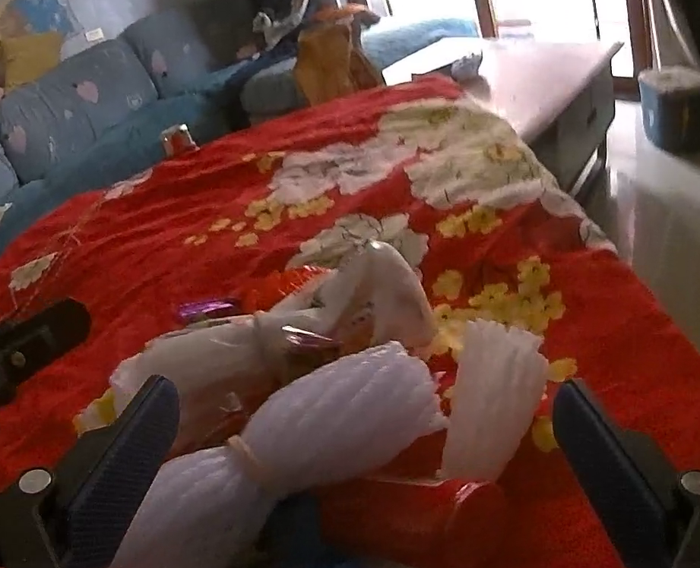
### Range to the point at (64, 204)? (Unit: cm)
The point at (64, 204) sits about 74.9 cm away.

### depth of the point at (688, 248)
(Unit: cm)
That's 98.9 cm.

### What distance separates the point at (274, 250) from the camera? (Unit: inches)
Approximately 15.0 in.

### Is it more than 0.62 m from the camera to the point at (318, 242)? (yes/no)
no

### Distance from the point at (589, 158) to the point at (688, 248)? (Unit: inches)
Roughly 15.0 in.

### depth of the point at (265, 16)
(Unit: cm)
The camera is 227.7 cm from the point at (265, 16).

